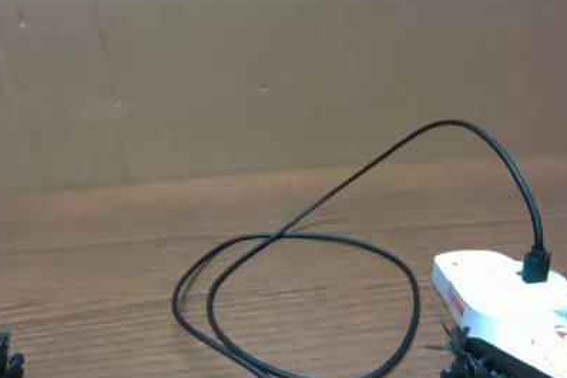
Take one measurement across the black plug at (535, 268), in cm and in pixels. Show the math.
Physical span: about 2.2 cm
Endpoints: (534, 282), (538, 247)
Apparent span = sqrt((538 - 534)^2 + (282 - 247)^2) = 35 px
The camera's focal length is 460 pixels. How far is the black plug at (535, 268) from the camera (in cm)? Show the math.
Depth = focal length * physical span / apparent span = 460 * 2.2 / 35 = 28.9 cm
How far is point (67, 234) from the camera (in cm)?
52.8
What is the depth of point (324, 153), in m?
0.610
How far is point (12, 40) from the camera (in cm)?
56.7
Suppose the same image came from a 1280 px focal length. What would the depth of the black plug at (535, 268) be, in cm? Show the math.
Depth = focal length * physical span / apparent span = 1280 * 2.2 / 35 = 80.5 cm
